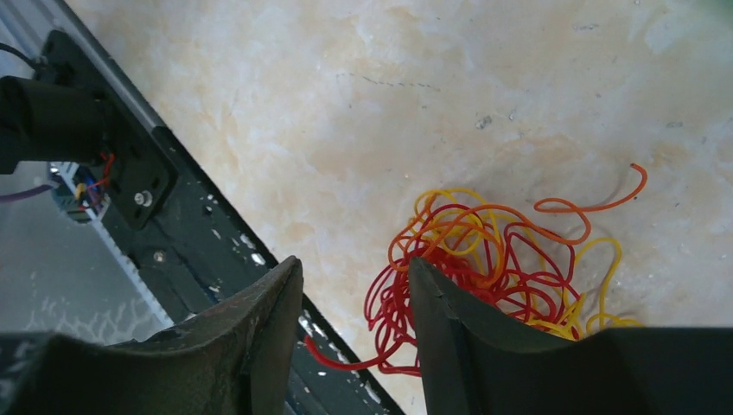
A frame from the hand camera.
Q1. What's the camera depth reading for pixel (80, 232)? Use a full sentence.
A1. Pixel (80, 232) lies at roughly 36.3 cm from the camera.

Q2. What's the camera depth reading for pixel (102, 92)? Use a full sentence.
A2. Pixel (102, 92) lies at roughly 32.1 cm from the camera.

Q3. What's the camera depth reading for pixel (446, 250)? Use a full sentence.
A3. Pixel (446, 250) lies at roughly 20.4 cm from the camera.

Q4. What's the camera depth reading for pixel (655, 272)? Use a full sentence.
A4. Pixel (655, 272) lies at roughly 18.0 cm from the camera.

